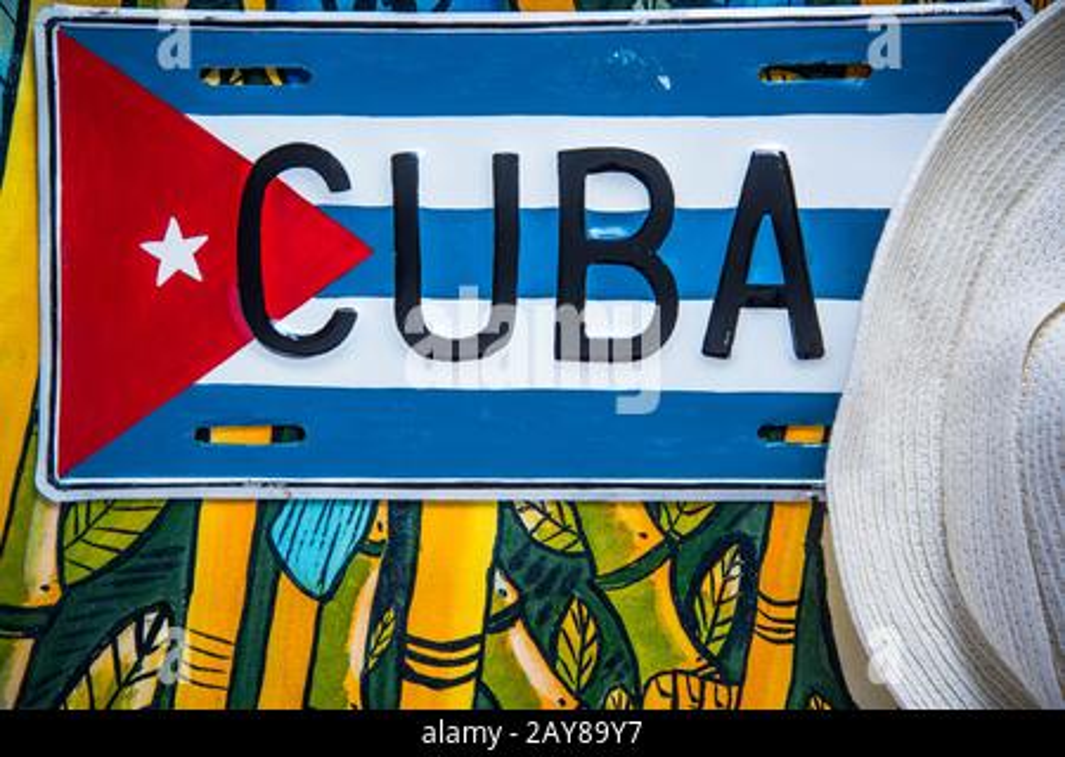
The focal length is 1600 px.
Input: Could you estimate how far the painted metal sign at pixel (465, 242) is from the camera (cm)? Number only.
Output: 49.6
